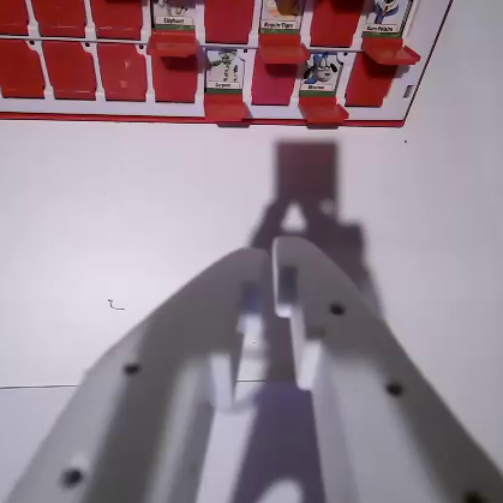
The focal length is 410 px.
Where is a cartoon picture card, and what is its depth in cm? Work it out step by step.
Pixel: (280, 11)
Edges: (263, 5), (303, 9)
Apparent span = sqrt((303 - 263)^2 + (9 - 5)^2) = 40 px
Real span: about 2.3 cm
Distance = focal length * real span / apparent span = 410 * 2.3 / 40 = 23.6 cm
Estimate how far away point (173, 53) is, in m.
0.239
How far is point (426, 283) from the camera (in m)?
0.291
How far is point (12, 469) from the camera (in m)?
0.259
